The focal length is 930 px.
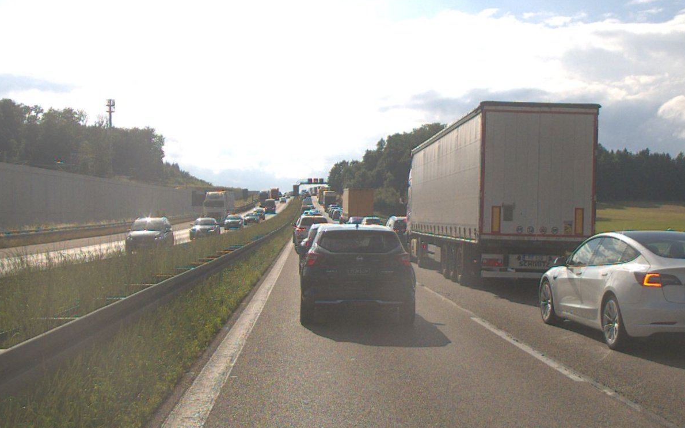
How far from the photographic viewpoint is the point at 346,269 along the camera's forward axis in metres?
13.1

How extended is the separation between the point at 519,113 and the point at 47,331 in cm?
1514

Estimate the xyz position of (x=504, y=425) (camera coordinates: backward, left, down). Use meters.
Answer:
(-7.10, -1.23, 1.54)

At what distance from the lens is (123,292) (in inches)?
429

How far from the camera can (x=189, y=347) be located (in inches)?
425

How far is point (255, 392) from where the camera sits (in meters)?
8.42

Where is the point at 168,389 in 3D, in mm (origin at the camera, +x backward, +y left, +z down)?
(-8075, 1517, 1456)

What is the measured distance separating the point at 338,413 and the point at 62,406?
8.85ft

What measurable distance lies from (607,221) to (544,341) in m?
8.74

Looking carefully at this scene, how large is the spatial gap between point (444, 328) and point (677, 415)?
6016 mm

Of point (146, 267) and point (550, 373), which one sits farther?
point (146, 267)

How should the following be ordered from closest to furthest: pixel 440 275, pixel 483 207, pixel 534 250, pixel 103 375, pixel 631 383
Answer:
pixel 103 375 < pixel 631 383 < pixel 483 207 < pixel 534 250 < pixel 440 275

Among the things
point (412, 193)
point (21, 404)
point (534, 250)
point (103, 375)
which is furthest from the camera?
point (412, 193)

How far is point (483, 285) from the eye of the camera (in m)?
22.9

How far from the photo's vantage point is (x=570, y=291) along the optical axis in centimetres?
1363

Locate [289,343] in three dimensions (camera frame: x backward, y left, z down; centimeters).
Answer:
(-1169, 67, 156)

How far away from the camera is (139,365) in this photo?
327 inches

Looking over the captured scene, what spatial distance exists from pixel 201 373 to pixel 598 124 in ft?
44.6

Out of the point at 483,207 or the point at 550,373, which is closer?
the point at 550,373

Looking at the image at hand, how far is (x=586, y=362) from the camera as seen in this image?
10.4m

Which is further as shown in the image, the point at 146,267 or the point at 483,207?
the point at 483,207

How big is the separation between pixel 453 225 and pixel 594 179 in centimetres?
470

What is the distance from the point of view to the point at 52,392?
588 centimetres
